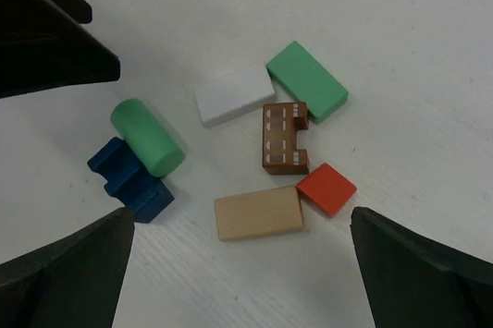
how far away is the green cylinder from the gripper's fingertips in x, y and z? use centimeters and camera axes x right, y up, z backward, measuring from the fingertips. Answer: (-7.8, 4.6, -10.6)
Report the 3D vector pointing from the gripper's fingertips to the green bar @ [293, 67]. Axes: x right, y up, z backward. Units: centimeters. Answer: (3.3, 8.6, -11.0)
